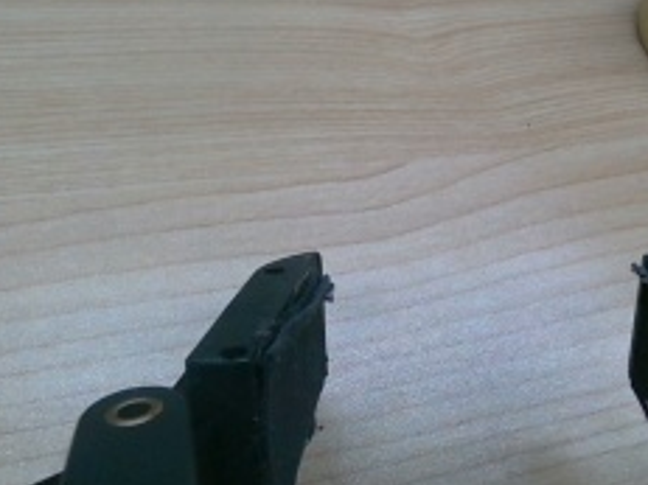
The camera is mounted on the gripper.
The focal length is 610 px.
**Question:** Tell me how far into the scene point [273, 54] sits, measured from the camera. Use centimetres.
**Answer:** ~17.7 centimetres

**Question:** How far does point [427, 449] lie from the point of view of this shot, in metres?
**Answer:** ~0.114 metres

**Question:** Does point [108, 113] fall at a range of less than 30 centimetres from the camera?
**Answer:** yes

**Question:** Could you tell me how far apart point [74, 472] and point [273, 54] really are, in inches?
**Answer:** ~5.4 inches

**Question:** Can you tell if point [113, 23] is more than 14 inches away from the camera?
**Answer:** no

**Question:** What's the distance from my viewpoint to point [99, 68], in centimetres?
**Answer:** ~17.3 centimetres

